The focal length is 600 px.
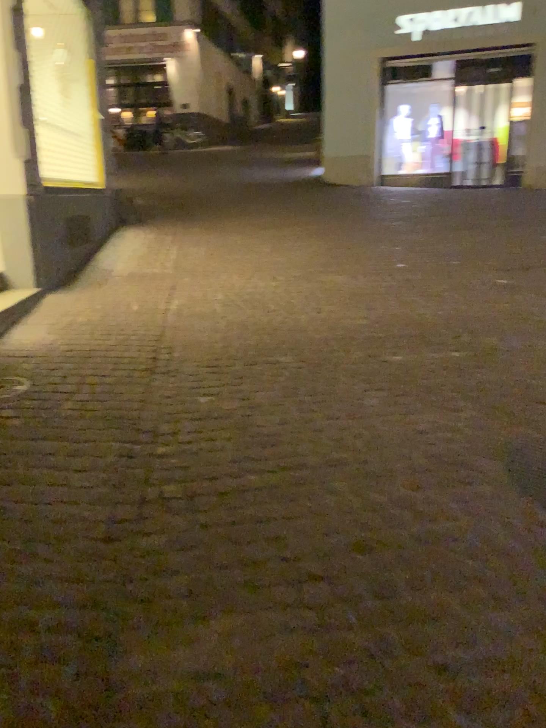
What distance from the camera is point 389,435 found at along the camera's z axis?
277cm

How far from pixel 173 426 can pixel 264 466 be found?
1.90 ft

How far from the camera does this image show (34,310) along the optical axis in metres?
4.57

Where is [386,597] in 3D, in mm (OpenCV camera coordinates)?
(349, 733, 1830)

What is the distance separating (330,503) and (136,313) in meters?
2.73

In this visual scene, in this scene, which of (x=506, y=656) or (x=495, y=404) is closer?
(x=506, y=656)

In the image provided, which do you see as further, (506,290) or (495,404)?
(506,290)

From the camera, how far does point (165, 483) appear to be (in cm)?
244

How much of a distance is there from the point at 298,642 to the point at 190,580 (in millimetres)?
420

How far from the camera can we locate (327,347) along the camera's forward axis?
3863mm

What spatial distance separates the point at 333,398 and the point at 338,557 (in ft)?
4.10

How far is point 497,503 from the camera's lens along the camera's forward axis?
2262mm

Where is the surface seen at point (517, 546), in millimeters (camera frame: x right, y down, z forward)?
(827, 639, 2027)

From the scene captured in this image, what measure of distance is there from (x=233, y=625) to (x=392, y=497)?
0.85m

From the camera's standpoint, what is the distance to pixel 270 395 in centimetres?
321

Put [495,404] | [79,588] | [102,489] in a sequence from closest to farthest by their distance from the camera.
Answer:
[79,588] → [102,489] → [495,404]

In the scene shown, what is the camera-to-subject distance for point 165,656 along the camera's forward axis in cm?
164

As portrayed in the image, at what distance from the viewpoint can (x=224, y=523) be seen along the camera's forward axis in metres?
2.19

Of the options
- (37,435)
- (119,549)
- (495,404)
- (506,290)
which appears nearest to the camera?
(119,549)

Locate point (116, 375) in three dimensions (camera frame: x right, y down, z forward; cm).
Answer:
(-89, 11, 344)

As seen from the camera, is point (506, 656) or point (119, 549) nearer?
point (506, 656)

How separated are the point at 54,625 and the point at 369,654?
90cm

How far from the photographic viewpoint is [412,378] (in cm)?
337
